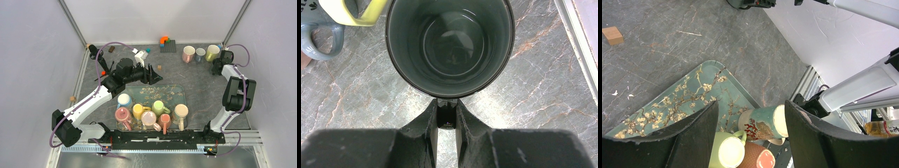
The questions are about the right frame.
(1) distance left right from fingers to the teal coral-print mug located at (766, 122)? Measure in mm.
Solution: right 33 millimetres
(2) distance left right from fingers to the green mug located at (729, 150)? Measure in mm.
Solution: left 43 millimetres
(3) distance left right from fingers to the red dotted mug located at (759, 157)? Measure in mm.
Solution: right 16 millimetres
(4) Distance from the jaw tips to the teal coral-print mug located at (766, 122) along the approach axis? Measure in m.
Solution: ~0.071 metres
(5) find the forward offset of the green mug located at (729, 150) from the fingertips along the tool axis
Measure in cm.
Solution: ~0.5 centimetres
